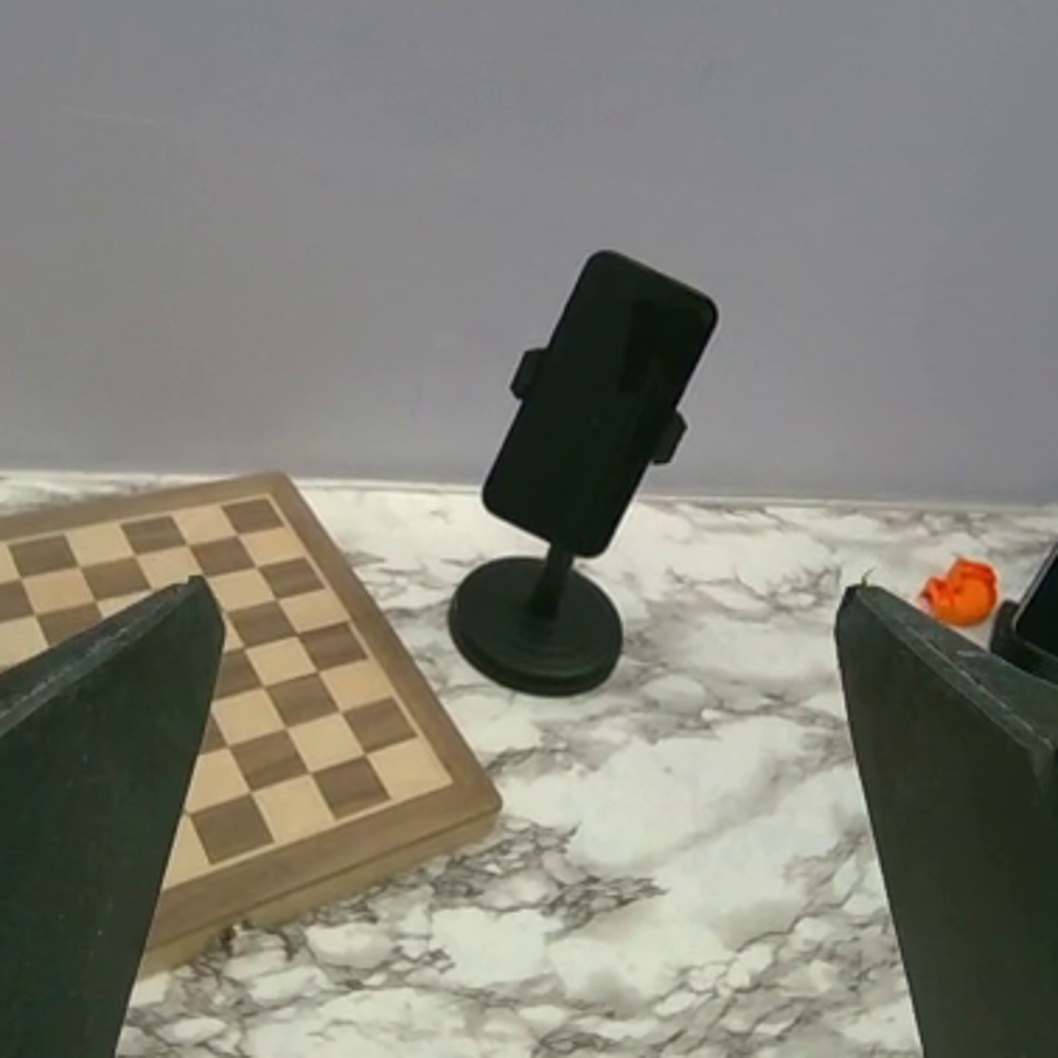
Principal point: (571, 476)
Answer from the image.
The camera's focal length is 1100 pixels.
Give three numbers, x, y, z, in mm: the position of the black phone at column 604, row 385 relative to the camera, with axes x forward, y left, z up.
(542, -16, 45)
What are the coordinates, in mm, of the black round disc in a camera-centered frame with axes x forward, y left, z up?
(676, 2, -108)
